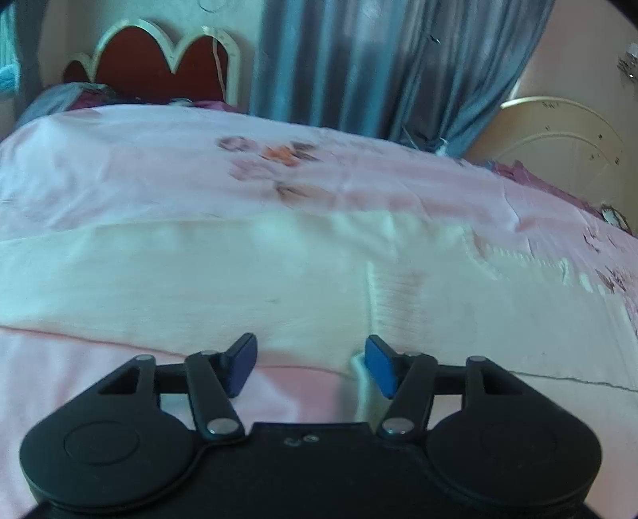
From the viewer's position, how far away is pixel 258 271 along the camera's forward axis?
205 millimetres

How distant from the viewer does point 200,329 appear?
0.165 meters

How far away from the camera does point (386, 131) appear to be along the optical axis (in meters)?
1.370

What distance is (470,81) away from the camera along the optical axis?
3.696ft

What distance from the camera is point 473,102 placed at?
3.872ft

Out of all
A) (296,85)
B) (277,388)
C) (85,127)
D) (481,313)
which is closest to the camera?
(277,388)

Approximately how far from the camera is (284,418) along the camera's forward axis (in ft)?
0.445

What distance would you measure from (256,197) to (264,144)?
4.58 inches

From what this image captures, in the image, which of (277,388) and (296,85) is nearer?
(277,388)

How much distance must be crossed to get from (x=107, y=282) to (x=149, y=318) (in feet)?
0.166

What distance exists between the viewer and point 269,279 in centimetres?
20.2

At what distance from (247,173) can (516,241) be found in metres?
0.324

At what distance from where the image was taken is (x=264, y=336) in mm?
169

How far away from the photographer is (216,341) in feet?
0.530

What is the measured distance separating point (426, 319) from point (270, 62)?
4.902 feet

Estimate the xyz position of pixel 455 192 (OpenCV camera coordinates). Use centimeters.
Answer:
(19.0, -10.5, 35.2)

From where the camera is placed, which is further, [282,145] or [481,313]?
[282,145]

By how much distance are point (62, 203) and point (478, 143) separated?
1.727 metres

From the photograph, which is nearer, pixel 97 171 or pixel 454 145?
pixel 97 171

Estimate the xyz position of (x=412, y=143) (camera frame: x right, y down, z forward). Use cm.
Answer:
(51.3, -65.4, 135.7)

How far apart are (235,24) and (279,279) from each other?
5.294 ft

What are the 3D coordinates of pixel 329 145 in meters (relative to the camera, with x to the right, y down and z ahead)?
(0.023, -0.168, 0.373)

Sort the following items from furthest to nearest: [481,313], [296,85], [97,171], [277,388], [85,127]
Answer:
[296,85] → [85,127] → [97,171] → [481,313] → [277,388]
